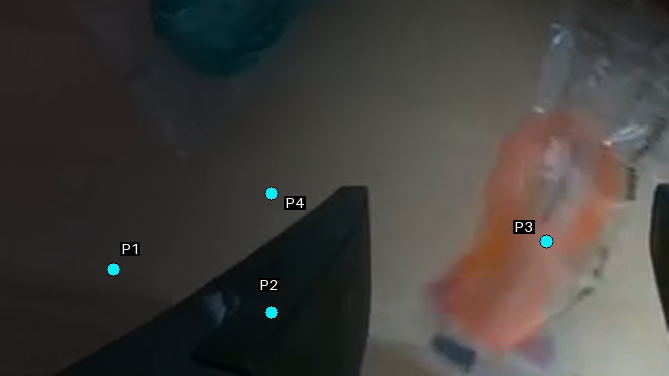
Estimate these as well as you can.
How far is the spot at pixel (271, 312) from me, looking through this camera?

71 mm.

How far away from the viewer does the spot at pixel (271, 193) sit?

150 mm.

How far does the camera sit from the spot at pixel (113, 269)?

155 mm.

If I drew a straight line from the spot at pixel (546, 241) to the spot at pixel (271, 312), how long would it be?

86 mm.

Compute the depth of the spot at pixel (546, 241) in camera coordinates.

143 mm.

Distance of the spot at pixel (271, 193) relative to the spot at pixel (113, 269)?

34 mm.

